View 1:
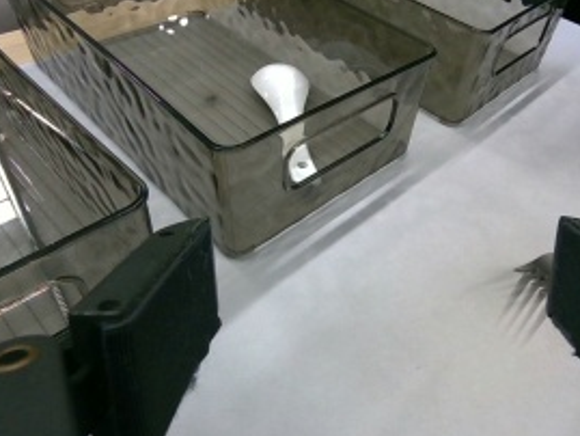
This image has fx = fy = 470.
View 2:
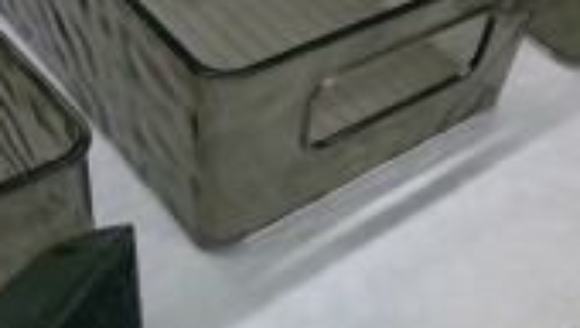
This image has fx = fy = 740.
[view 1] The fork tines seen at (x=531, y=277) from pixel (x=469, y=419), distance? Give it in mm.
The direct distance between the fork tines seen at (x=531, y=277) and pixel (x=469, y=419) works out to 94 millimetres.
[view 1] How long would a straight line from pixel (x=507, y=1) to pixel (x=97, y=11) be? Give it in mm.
The real-world distance between pixel (x=507, y=1) and pixel (x=97, y=11) is approximately 351 millimetres.
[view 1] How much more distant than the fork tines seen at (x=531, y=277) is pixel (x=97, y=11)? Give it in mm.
The offset in depth of pixel (x=97, y=11) relative to the fork tines seen at (x=531, y=277) is 142 millimetres.
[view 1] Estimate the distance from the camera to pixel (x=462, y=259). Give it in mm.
The camera sees pixel (x=462, y=259) at a depth of 256 millimetres.
